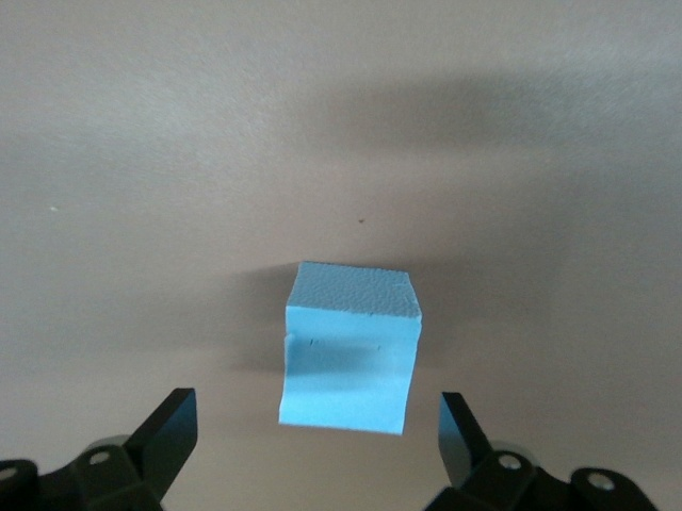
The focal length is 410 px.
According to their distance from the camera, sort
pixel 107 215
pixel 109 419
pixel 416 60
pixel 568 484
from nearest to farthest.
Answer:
pixel 568 484
pixel 416 60
pixel 107 215
pixel 109 419

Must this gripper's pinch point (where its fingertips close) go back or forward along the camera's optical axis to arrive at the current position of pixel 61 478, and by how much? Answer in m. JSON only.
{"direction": "back", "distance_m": 0.059}

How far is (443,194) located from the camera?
0.679ft

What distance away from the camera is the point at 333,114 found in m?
0.196

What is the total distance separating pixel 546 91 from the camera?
191 millimetres

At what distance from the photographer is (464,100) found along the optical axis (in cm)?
19.3

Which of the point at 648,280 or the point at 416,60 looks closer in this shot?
the point at 416,60

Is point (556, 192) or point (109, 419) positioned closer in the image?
point (556, 192)

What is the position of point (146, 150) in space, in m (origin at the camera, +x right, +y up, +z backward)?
(-0.097, 0.054, -0.202)

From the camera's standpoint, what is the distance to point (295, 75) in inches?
7.49

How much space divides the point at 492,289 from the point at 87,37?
23.2 cm

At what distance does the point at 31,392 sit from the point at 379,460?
218mm

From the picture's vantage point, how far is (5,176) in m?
0.207

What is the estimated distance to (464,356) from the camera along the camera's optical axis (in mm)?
236

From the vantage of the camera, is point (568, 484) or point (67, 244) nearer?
point (568, 484)

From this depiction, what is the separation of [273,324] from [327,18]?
15.5 centimetres

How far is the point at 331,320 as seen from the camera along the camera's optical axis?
0.561 feet

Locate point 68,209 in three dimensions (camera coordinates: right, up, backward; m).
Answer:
(-0.143, 0.026, -0.212)

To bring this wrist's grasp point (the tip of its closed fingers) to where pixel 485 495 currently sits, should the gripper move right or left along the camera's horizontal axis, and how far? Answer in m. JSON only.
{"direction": "right", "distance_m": 0.043}

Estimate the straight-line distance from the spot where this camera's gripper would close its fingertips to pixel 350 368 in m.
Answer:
0.024

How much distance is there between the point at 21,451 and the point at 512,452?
0.995 ft

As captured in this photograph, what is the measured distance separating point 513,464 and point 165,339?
19.6 cm

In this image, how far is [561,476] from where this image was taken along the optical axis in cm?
26.3

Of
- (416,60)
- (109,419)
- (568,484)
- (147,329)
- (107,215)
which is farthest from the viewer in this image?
(109,419)

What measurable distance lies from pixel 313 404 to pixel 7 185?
0.190 m

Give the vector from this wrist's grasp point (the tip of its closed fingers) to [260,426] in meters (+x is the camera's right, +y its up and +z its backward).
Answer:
(-0.041, -0.040, -0.089)

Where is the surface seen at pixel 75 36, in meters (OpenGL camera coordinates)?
(-0.122, 0.102, -0.186)
